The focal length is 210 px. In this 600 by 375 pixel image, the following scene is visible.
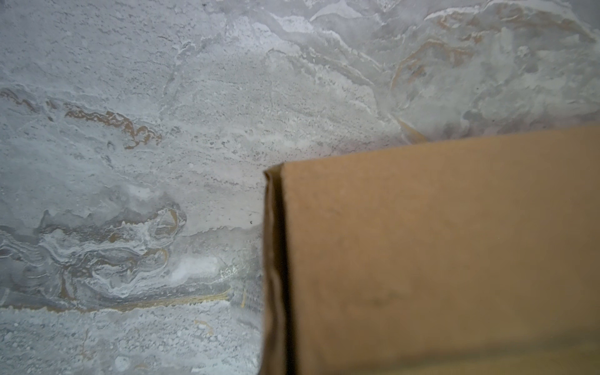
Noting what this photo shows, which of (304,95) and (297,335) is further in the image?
(304,95)

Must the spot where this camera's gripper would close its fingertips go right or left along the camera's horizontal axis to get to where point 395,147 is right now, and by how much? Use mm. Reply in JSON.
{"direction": "right", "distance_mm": 75}

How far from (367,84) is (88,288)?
244 mm

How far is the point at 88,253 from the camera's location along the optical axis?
0.151 metres

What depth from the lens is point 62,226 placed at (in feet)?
0.496

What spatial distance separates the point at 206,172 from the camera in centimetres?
15.3

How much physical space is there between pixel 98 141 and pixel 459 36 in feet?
0.901

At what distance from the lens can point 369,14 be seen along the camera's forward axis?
0.156 m

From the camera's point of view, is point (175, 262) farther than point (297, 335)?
Yes

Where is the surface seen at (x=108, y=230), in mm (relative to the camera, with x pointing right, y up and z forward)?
(-134, -25, 151)

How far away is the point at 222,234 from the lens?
152 mm

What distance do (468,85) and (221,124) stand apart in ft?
0.605

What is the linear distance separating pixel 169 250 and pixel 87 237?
0.197 feet

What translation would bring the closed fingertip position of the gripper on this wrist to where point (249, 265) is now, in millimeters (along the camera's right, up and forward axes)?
(-31, 2, 58)

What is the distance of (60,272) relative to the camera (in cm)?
15.1

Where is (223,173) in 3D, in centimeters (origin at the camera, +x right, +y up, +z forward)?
(-5.1, 1.3, 15.3)

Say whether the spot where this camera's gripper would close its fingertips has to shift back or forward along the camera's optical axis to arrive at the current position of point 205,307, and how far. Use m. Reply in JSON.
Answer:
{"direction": "forward", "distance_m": 0.057}

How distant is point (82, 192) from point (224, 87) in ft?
0.410

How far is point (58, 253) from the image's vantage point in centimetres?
15.1

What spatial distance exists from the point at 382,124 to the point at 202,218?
0.477 ft

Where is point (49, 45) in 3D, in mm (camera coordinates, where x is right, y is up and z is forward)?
(-178, 101, 153)

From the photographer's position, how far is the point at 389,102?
15.5cm

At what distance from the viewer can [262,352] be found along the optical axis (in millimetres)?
149

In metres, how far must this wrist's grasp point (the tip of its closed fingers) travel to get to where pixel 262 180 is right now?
0.087
